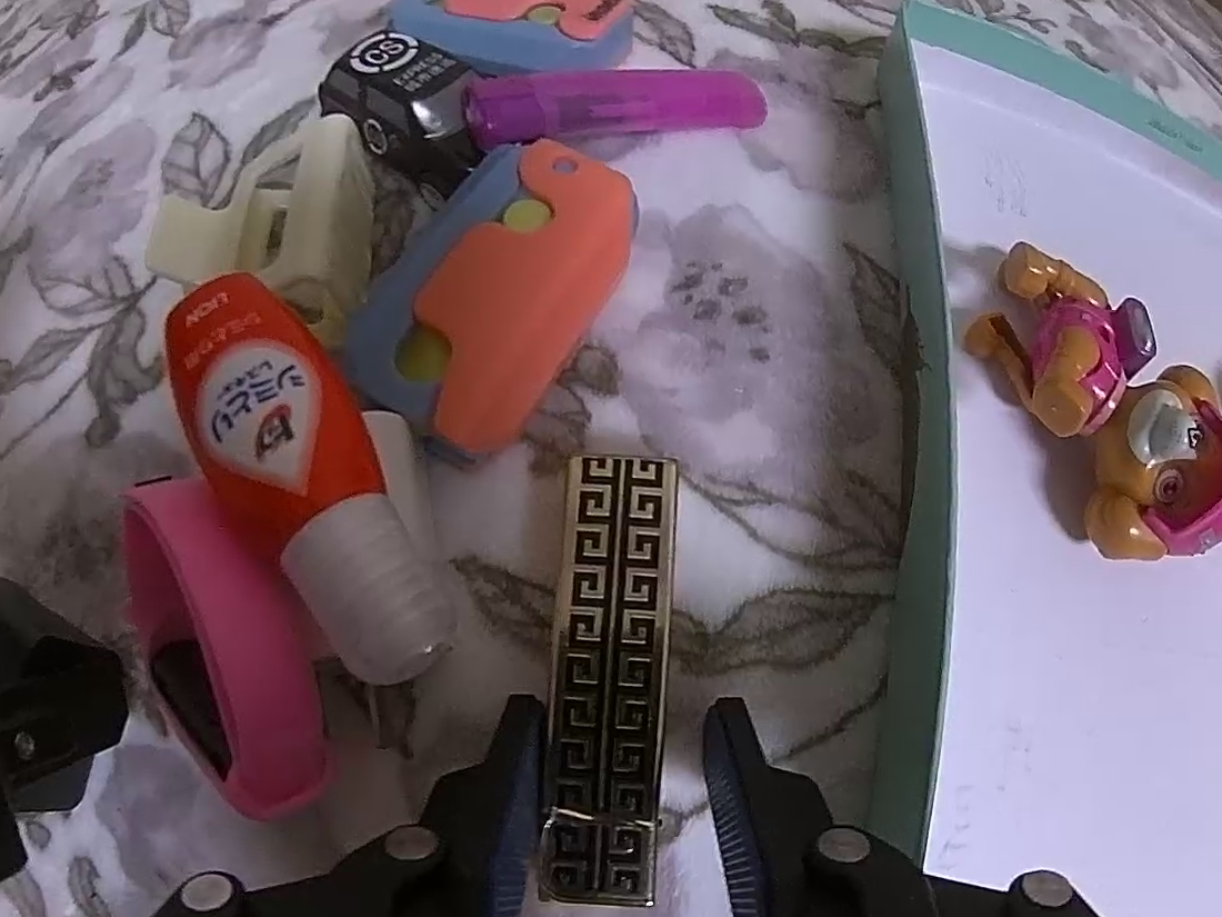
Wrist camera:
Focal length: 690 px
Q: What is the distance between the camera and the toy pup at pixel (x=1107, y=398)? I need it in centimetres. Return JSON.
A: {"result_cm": 11.4}
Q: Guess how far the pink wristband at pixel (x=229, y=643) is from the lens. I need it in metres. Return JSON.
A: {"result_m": 0.089}
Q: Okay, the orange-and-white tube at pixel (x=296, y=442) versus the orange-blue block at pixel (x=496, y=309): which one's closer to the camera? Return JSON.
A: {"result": "orange-and-white tube"}
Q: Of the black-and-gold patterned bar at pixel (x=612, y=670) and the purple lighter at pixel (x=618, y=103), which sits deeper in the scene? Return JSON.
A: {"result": "purple lighter"}
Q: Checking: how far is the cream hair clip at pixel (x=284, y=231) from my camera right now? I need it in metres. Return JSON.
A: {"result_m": 0.120}
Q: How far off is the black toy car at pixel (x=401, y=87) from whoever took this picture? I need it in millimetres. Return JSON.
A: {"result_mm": 135}
